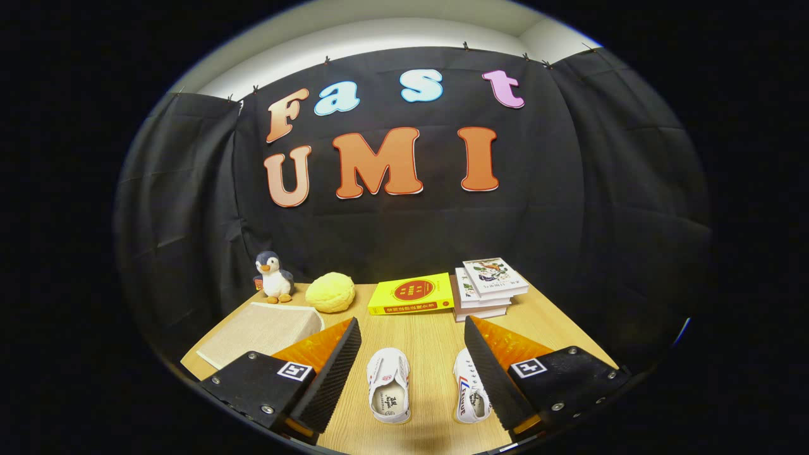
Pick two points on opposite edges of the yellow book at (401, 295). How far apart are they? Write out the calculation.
Physical size ~ 26.0 cm
Edges: (369, 300), (452, 289)
Size in pixels = sqrt((452 - 369)**2 + (300 - 289)**2) = 84 px
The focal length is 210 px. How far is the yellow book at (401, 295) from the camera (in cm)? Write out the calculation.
Depth = focal length * physical size / size in pixels = 210 * 26.0 / 84 = 65.0 cm
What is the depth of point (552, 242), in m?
0.790
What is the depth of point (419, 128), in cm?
72.2
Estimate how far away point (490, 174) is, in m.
0.759
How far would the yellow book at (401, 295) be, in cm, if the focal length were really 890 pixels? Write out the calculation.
Depth = focal length * physical size / size in pixels = 890 * 26.0 / 84 = 275.5 cm
